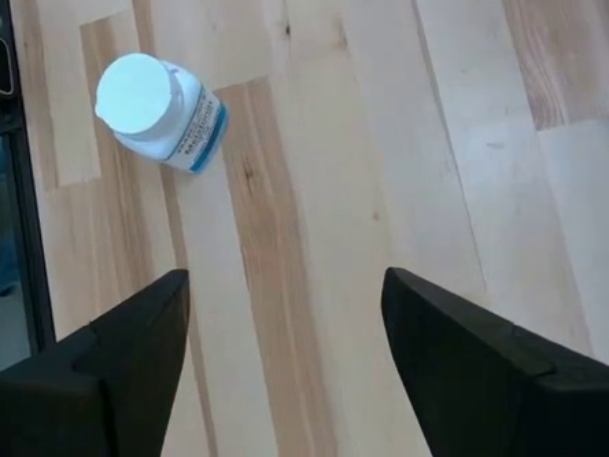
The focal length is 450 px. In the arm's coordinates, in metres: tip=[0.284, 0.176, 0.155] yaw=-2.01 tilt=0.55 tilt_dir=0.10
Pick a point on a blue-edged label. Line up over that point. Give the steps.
Blue-edged label: pixel (202, 131)
Spot straight below the gripper: (349, 274)
Error right in the image ~ -0.076 m
Error up in the image ~ 0.080 m
Image right, in the arm's axes = (cos(yaw), sin(yaw)) = (cos(-2.01), sin(-2.01)) = (-0.425, -0.905)
Image up, in the arm's axes = (-sin(yaw), cos(yaw)) = (0.905, -0.425)
Move = error right * image right + error up * image up = -0.076 * (-0.425, -0.905) + 0.080 * (0.905, -0.425) = (0.105, 0.035) m
Target = tip + move = (0.284, 0.176) + (0.105, 0.035) = (0.389, 0.211) m
Length of the move = sqrt(0.105**2 + 0.035**2) = 0.111 m
Lined up already (within 0.02 m)? 0.111 >= 0.02, so no
